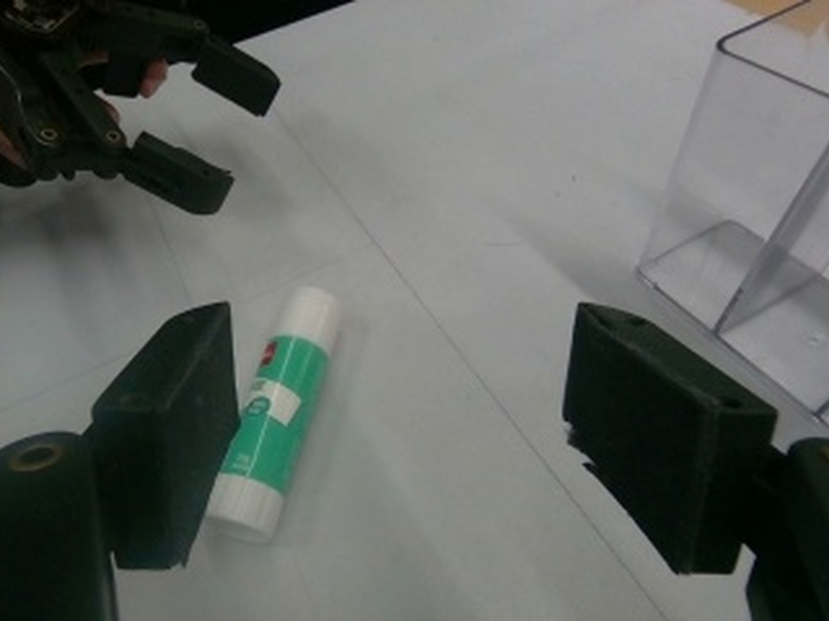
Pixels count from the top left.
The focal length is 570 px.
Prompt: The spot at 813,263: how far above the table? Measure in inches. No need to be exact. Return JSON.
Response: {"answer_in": 2}

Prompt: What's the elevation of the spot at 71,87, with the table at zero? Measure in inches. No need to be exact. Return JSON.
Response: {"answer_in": 4}

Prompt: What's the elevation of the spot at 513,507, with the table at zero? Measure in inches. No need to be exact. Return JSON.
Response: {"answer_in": 0}

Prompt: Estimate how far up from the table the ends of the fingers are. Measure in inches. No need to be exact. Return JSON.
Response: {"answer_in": 4}

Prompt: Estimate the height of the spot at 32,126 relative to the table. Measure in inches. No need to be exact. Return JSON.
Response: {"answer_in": 4}

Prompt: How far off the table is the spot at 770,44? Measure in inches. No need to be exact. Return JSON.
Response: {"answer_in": 4}

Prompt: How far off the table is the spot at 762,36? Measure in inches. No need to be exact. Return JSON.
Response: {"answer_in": 4}

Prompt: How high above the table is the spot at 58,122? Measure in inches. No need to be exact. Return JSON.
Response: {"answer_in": 4}

